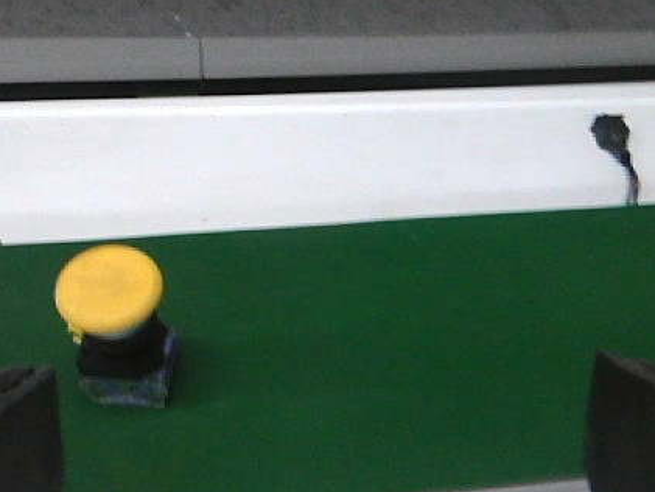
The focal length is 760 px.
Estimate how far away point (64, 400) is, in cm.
32.9
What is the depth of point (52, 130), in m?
0.52
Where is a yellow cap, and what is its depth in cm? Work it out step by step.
Position in the image: (109, 287)
Opposite edges: (57, 309), (159, 269)
Size in pixels = √((159 − 57)² + (309 − 269)²) = 110 px
Real size ≈ 3.8 cm
Depth = focal length × real size / size in pixels = 760 × 3.8 / 110 = 26.3 cm
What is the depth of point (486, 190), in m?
0.51
